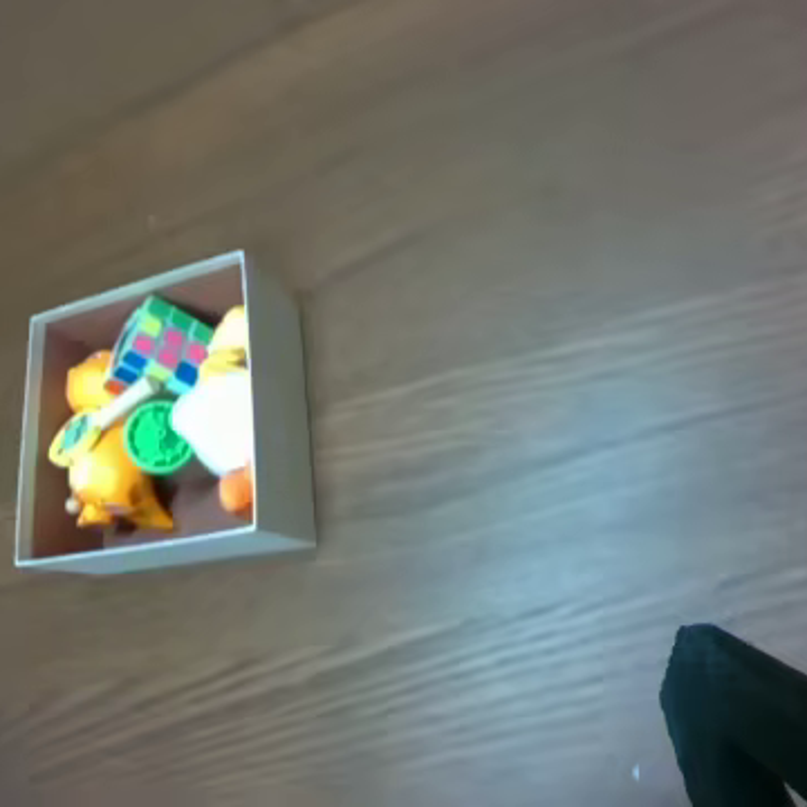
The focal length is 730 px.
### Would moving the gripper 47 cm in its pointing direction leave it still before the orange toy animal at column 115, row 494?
No.

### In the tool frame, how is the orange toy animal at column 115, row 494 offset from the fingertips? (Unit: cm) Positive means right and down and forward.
-14.1, 20.5, 37.2

